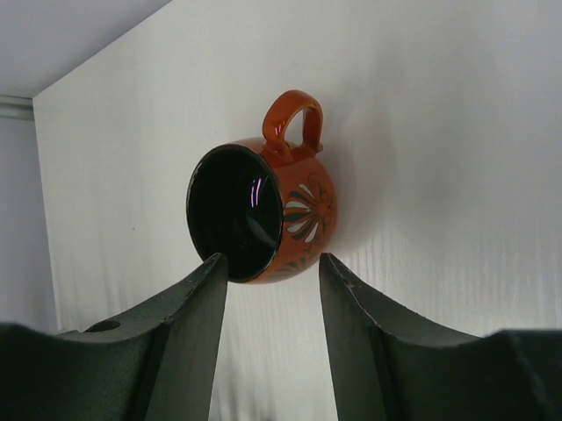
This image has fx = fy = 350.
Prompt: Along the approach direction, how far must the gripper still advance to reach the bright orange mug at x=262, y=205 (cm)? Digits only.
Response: 5.2

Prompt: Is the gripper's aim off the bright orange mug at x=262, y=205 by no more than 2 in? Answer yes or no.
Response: yes

